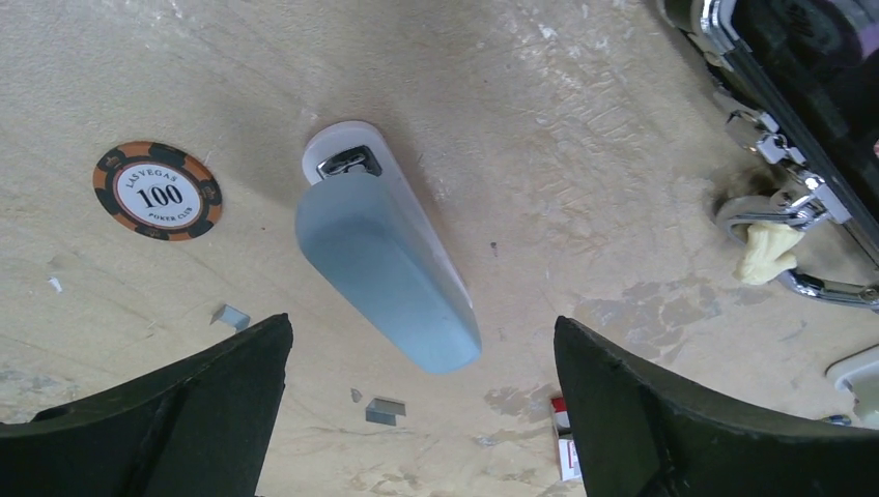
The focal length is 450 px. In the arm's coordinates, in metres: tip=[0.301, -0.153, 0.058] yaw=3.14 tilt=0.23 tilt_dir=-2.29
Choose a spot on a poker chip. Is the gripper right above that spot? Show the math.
Poker chip: at (157, 188)
Where the gripper would land: (421, 316)
Gap right in the image ~ -0.086 m
Gap up in the image ~ 0.032 m
Image right, in the arm's axes = (cos(yaw), sin(yaw)) = (cos(3.14), sin(3.14)) = (-1.000, 0.002)
Image up, in the arm's axes = (-sin(yaw), cos(yaw)) = (-0.002, -1.000)
Move = gap right * image right + gap up * image up = -0.086 * (-1.000, 0.002) + 0.032 * (-0.002, -1.000) = (0.086, -0.032) m
New position = tip + move = (0.301, -0.153) + (0.086, -0.032) = (0.387, -0.185) m
Distance to move = sqrt(0.086**2 + (-0.032)**2) = 0.092 m
Lined up (within 0.02 m)? 0.092 >= 0.02, so no
